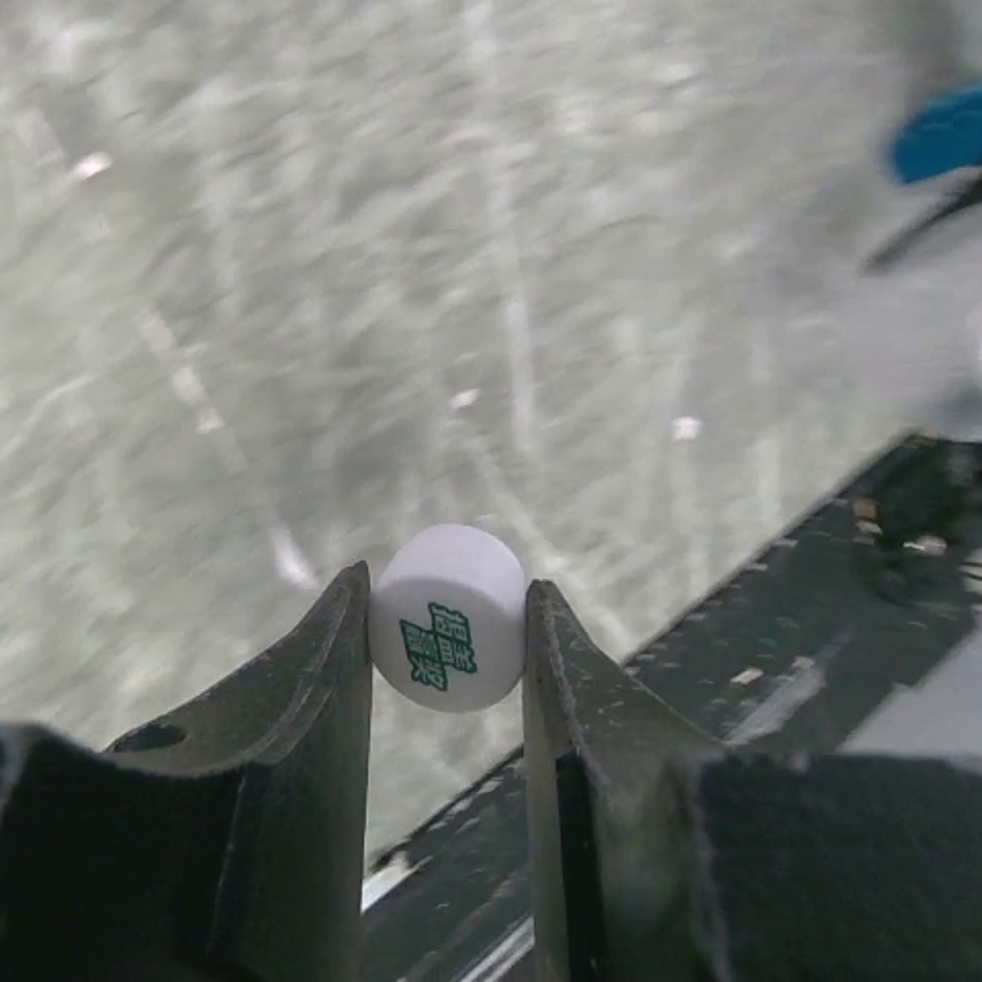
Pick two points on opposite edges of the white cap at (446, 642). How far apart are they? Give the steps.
Real size ≈ 3.2 cm
Opposite edges: (444, 711), (450, 524)
Apparent size = sqrt((450 - 444)^2 + (711 - 524)^2) = 187 px
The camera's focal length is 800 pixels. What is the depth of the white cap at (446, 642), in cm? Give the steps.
Depth = focal length * real size / apparent size = 800 * 3.2 / 187 = 13.7 cm
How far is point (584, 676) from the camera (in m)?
0.095
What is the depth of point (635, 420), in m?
0.338
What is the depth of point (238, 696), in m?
0.087
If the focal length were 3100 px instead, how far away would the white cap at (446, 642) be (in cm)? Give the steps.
Depth = focal length * real size / apparent size = 3100 * 3.2 / 187 = 53.0 cm
